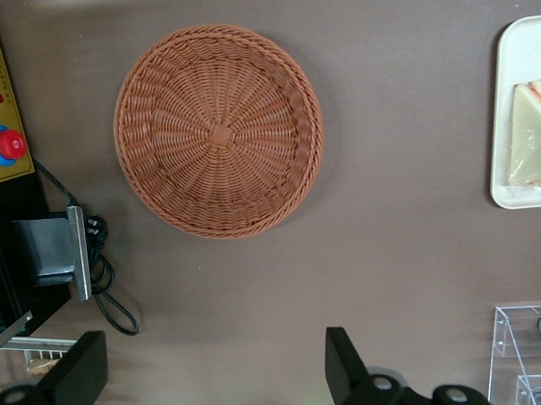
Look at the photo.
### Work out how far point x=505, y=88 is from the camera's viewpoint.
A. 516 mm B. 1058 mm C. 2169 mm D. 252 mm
A

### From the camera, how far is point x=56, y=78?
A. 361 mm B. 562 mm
B

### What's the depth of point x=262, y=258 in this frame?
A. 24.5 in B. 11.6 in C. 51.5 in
A

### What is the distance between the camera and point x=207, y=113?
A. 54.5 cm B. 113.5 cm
A

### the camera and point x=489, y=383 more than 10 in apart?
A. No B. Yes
B

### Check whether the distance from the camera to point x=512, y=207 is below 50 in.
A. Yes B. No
A

